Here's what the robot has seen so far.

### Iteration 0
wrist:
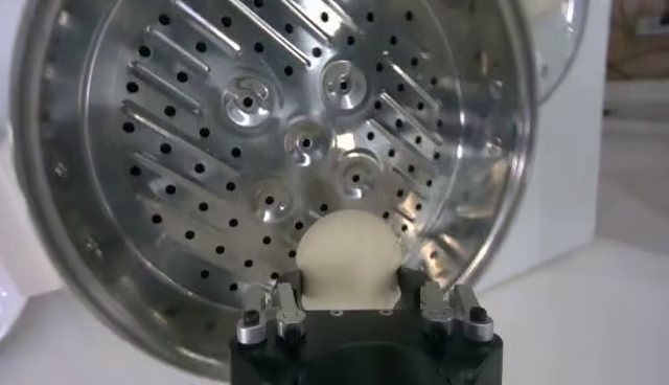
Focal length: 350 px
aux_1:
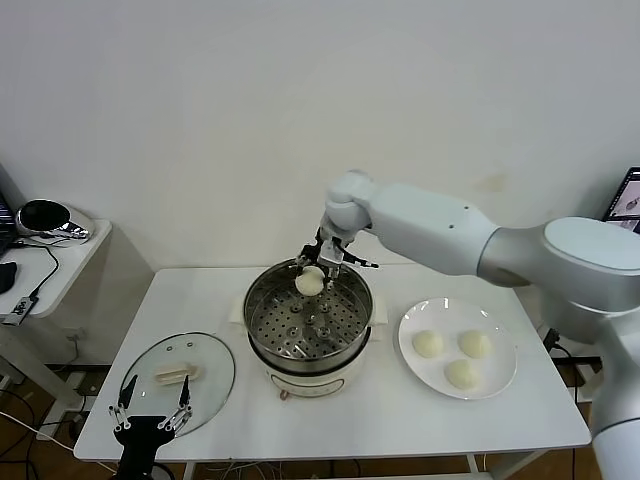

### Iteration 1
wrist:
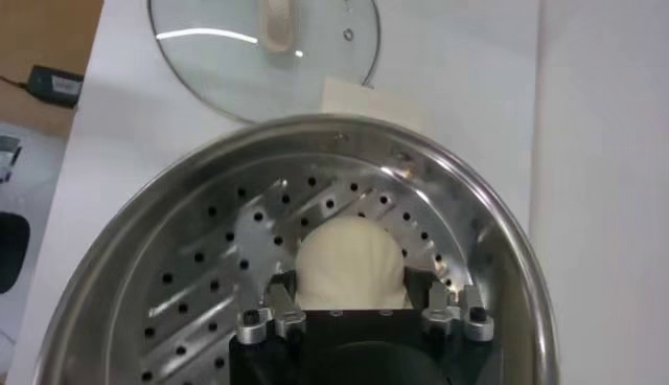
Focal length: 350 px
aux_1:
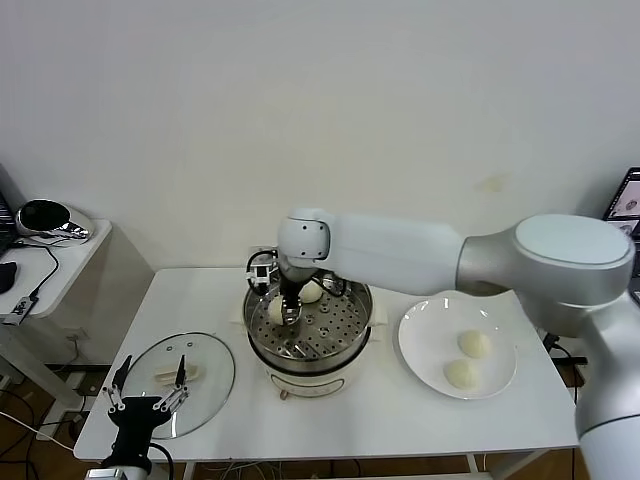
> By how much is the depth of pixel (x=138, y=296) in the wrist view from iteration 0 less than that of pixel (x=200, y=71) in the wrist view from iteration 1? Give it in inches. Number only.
7.8
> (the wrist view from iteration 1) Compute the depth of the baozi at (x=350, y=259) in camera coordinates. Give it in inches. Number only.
8.7
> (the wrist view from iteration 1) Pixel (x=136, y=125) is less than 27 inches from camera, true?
yes
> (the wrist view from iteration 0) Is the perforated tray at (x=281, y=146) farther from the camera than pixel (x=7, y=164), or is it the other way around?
perforated tray at (x=281, y=146)
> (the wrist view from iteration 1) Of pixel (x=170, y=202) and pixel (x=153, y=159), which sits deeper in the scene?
pixel (x=153, y=159)
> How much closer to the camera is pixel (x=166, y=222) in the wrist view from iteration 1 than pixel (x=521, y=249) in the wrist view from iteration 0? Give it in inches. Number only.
12.8
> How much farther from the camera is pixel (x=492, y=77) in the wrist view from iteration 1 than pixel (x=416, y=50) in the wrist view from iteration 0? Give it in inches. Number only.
8.6
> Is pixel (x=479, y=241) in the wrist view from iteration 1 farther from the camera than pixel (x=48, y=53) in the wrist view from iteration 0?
yes
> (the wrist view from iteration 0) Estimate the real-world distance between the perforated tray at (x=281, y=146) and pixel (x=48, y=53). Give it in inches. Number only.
5.5
